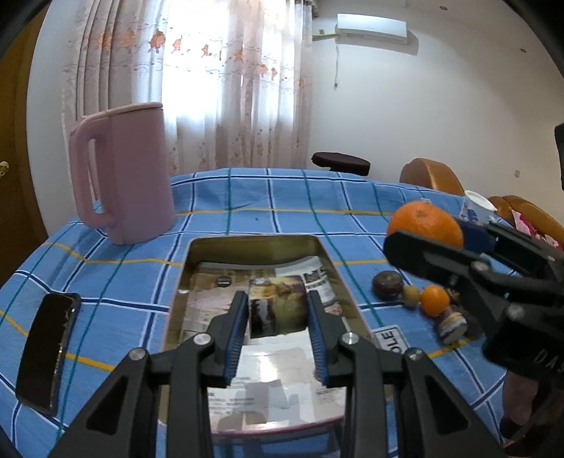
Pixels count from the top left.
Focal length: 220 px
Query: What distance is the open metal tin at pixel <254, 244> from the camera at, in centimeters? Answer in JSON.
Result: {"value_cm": 25.4}
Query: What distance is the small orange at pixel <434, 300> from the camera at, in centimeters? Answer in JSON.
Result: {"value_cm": 19.5}
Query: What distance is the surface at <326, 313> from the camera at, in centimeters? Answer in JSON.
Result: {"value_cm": 9.4}
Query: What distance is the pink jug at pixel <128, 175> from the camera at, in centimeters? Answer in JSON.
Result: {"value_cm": 25.5}
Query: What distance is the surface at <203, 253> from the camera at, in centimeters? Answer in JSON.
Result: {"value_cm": 24.9}
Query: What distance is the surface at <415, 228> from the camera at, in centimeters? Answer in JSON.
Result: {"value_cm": 9.2}
